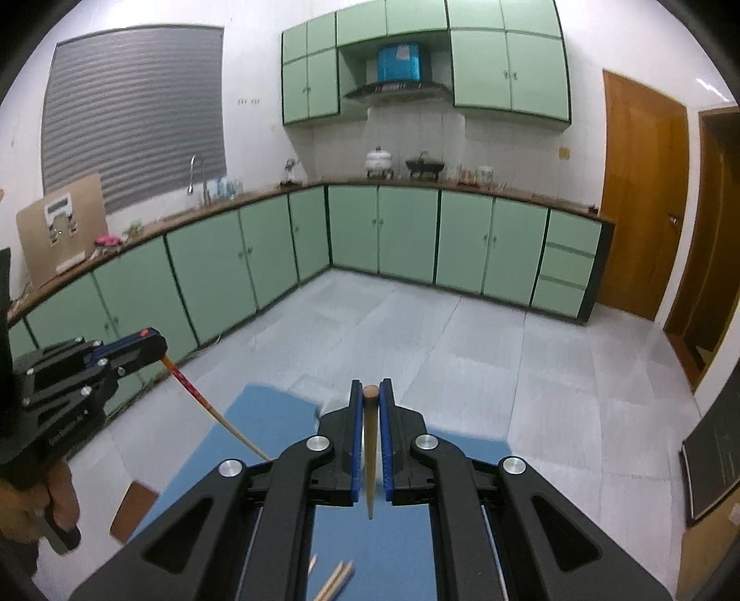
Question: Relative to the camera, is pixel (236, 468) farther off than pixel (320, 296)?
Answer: Nope.

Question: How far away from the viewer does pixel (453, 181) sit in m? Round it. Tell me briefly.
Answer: 1.8 metres.

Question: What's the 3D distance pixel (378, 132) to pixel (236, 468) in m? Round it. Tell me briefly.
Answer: 2.7 metres or so.

